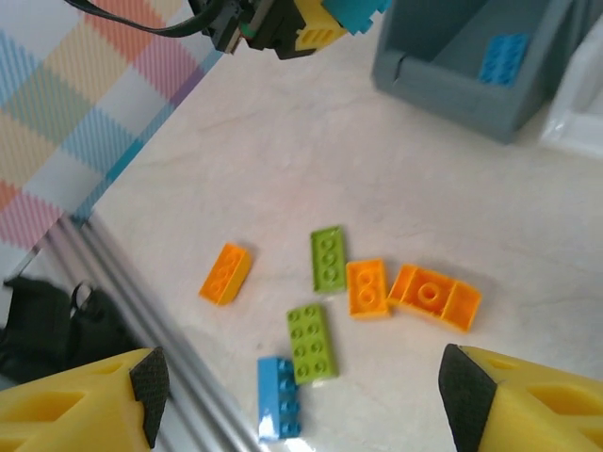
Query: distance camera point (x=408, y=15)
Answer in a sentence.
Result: The distance from the camera to point (x=408, y=15) comes out to 35.3 centimeters.
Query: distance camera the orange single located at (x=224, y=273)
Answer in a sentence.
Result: The distance from the camera to the orange single located at (x=224, y=273) comes out to 39.5 centimeters.
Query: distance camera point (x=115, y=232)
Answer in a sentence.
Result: The distance from the camera to point (x=115, y=232) comes out to 53.9 centimeters.
